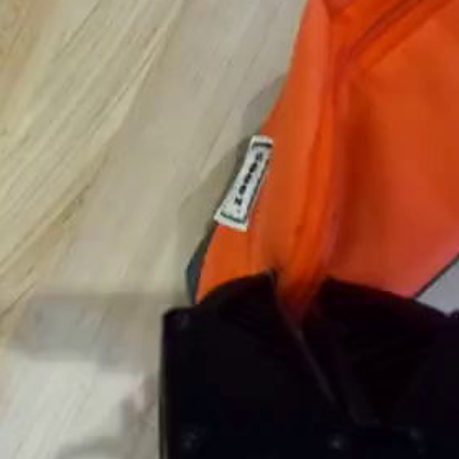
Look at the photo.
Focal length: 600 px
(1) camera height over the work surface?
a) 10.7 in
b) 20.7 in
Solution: a)
